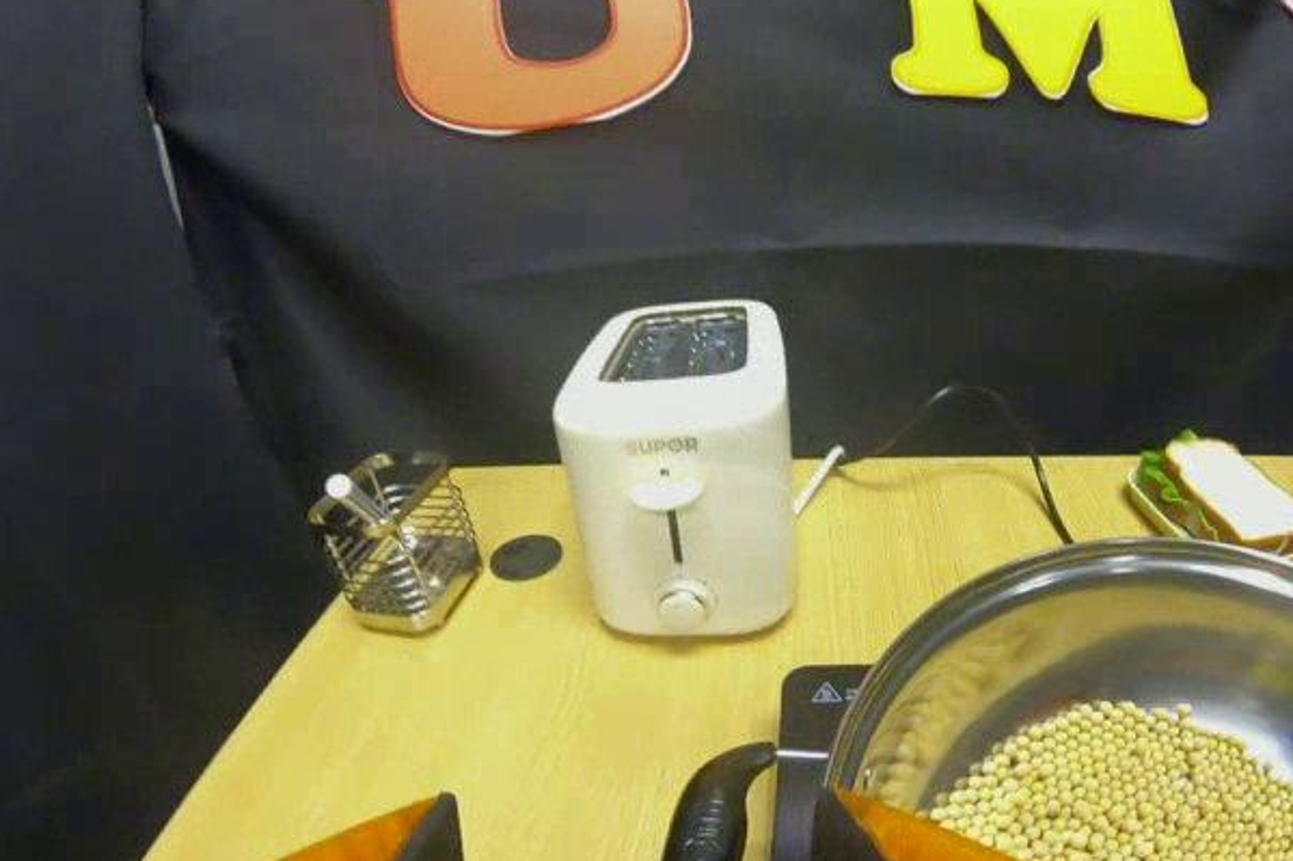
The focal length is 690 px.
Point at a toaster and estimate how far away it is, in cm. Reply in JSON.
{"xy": [681, 462], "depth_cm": 32.4}
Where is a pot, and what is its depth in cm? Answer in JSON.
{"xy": [1164, 769], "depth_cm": 19.5}
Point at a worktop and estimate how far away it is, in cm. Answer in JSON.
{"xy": [480, 769], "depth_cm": 32.4}
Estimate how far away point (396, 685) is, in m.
0.382
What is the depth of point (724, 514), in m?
0.338
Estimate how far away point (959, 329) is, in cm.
54.0
